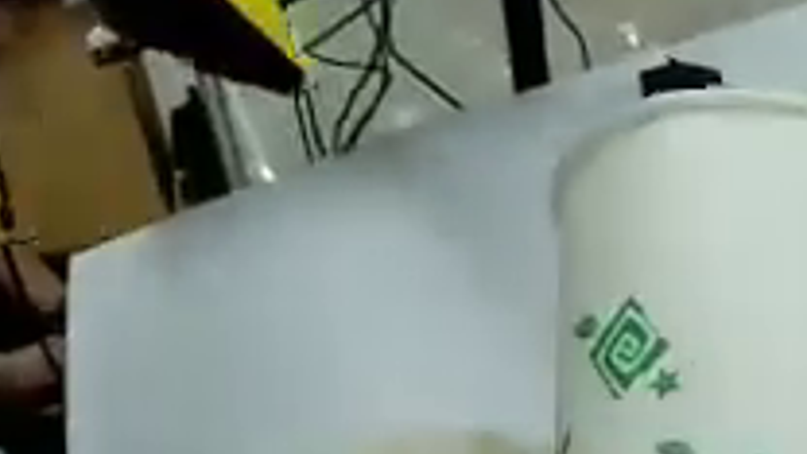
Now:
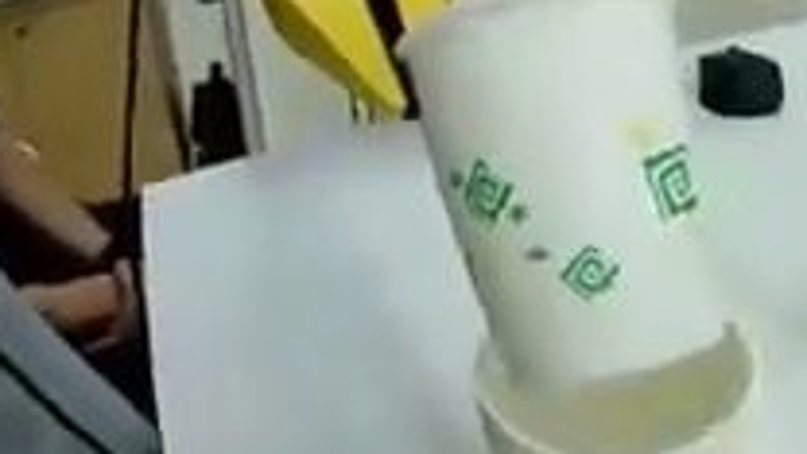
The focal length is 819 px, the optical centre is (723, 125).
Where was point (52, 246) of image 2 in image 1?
[8, 303]
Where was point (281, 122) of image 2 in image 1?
[266, 140]
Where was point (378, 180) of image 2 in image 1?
[297, 238]
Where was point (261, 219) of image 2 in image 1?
[178, 289]
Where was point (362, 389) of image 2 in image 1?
out of view
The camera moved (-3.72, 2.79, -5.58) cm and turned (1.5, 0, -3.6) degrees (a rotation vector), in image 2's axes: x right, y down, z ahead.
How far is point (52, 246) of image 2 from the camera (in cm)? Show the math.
Same point in image 1: (8, 303)
Lens distortion: too large to triangulate
Estimated depth ≈ 66.0 cm
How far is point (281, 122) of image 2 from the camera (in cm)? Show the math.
Same point in image 1: (266, 140)
Lens distortion: too large to triangulate
Estimated depth ≈ 220.1 cm
